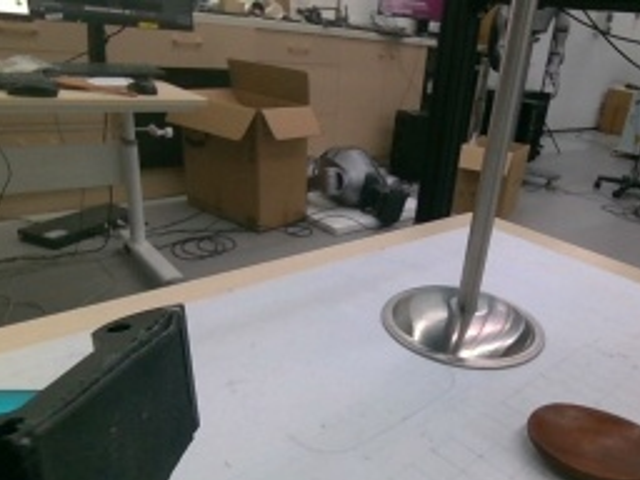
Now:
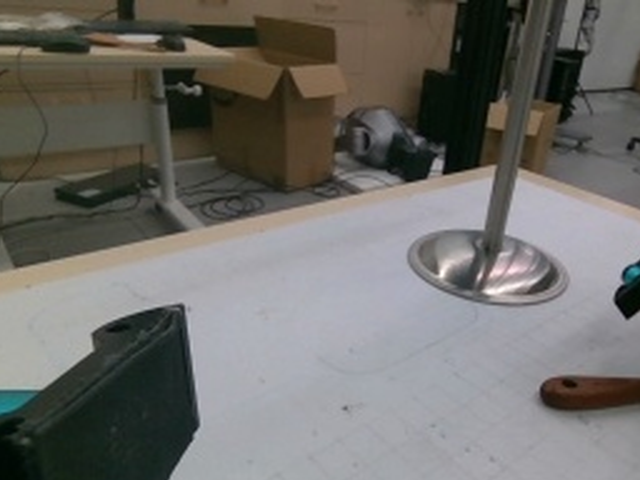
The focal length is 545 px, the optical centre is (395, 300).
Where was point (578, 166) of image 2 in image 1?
[548, 203]
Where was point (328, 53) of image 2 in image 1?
[301, 95]
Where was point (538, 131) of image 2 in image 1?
[509, 171]
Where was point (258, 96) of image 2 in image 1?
[231, 137]
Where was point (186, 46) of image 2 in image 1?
[157, 89]
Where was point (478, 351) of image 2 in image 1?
[456, 422]
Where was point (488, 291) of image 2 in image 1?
[463, 354]
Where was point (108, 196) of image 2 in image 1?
[75, 236]
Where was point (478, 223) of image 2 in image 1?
[453, 279]
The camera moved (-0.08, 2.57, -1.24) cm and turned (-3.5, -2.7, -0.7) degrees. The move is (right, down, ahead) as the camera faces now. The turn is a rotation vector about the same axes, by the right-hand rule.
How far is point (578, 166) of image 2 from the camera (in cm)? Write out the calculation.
Same point in image 1: (548, 203)
Lens distortion: small
Corrected for the turn = (548, 203) rotated by (3.5, 2.7, 0.7) degrees = (580, 169)
Shift in y = 169 - 166 = 3 px, too small to triangulate
Depth ~ 333.2 cm
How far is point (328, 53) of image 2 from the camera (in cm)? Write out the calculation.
Same point in image 1: (301, 95)
Lens distortion: small
Corrected for the turn = (301, 95) rotated by (3.5, 2.7, 0.7) degrees = (328, 57)
Shift in y = 57 - 53 = 4 px, too small to triangulate
Depth ~ 231.5 cm
